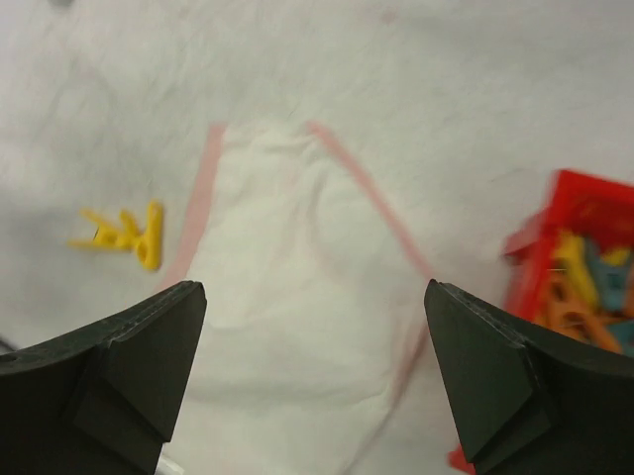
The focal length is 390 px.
what is distance of pixel 250,106 to the camera
Use centimetres.
33.7 centimetres
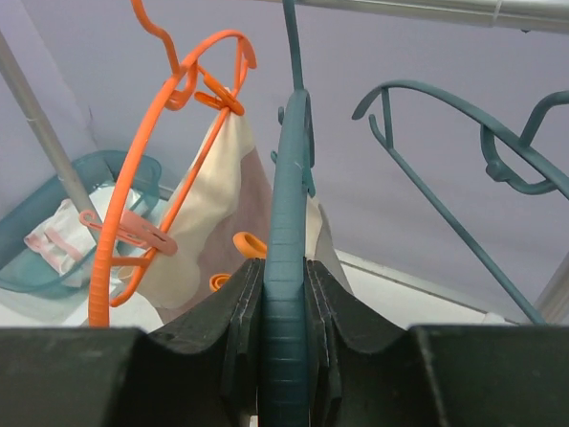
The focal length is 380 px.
what is distance of pixel 241,280 to the camera
Use centimetres.
11.3 centimetres
